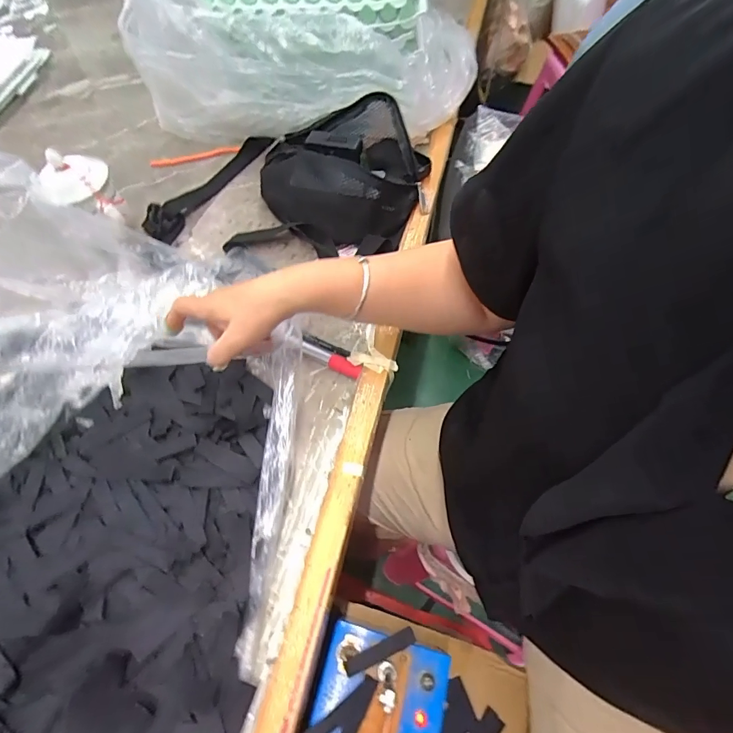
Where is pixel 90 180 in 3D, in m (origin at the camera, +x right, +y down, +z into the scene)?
(-0.332, -0.224, 0.501)

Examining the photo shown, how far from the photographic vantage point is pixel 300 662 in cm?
32.7

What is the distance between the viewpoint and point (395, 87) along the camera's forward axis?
57.8 centimetres

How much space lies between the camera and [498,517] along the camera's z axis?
0.329m

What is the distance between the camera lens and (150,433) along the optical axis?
43.2cm

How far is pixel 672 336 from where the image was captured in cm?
17.7

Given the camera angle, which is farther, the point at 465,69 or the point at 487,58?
the point at 487,58

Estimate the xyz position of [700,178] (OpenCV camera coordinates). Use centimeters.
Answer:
(13.1, -7.4, 16.4)

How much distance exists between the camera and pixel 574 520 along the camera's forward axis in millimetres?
232

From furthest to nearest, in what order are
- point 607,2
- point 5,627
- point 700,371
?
point 607,2
point 5,627
point 700,371

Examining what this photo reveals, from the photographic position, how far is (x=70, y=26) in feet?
3.301

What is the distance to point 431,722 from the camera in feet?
1.241

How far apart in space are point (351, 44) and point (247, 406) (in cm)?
47.8

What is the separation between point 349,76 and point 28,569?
65.1 cm

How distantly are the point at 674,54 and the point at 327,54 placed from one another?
0.498 m

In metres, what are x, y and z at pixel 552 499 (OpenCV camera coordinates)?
(0.110, 0.079, 0.246)

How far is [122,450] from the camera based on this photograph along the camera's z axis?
42.2 centimetres

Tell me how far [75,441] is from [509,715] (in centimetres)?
56.4

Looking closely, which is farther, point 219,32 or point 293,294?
point 219,32

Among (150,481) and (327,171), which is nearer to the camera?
(150,481)

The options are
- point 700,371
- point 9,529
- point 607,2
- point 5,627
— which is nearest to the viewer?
point 700,371

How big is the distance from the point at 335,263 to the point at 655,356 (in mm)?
272

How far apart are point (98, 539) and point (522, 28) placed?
1.913 metres
